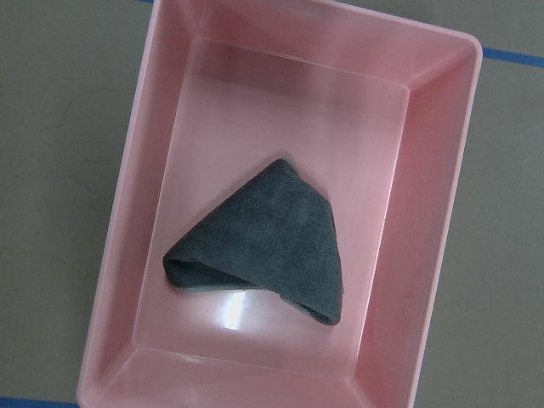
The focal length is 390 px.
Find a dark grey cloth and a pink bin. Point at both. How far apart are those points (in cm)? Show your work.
Dark grey cloth: pixel (269, 238), depth ≈ 36.1 cm
Pink bin: pixel (354, 93), depth ≈ 39.5 cm
Offset in the image plane ≈ 16.6 cm
Depth offset = 39.5 − 36.1 = 3.4 cm
Total distance = √(offset in the image plane² + depth offset²) = √(16.6² + 3.4²) = 16.9 cm
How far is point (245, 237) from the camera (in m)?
0.357
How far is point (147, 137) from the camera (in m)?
0.311
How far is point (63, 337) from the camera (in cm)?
37.7
